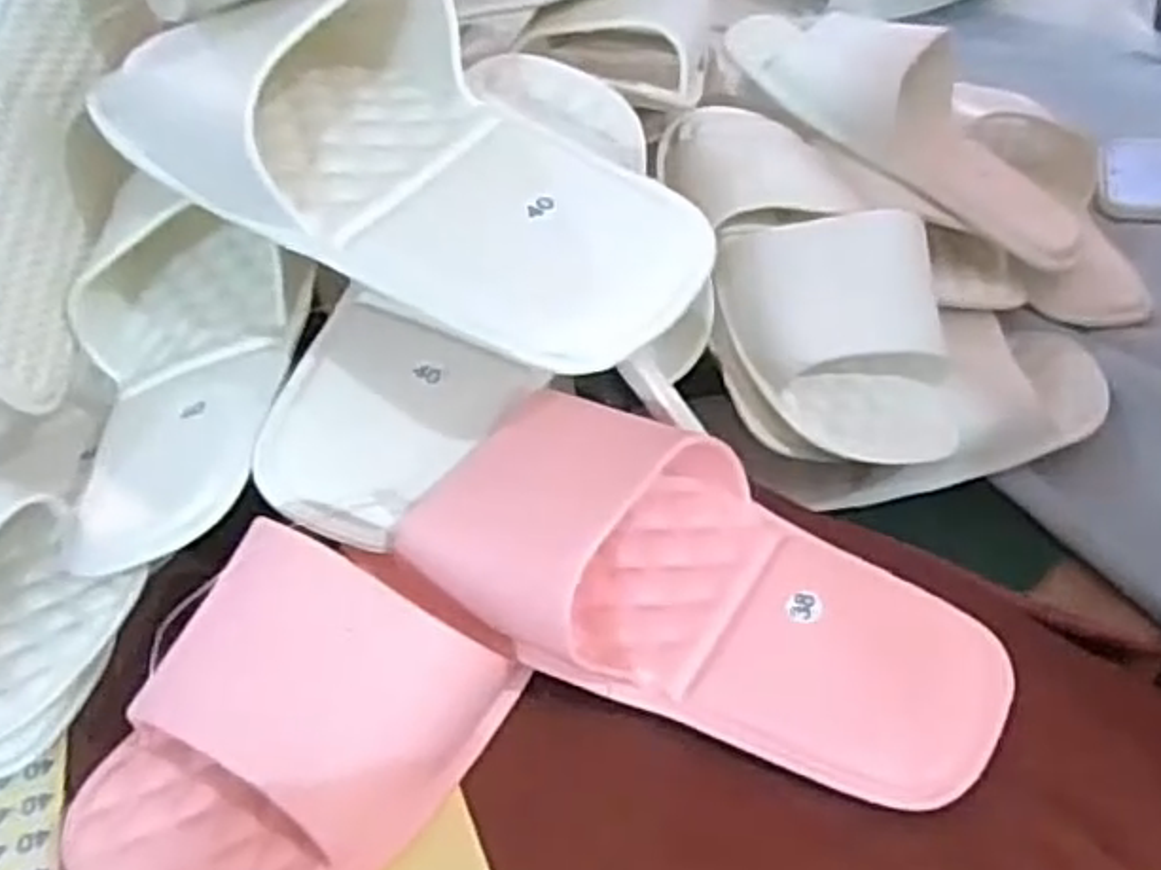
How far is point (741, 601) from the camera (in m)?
0.343
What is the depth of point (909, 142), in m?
0.611
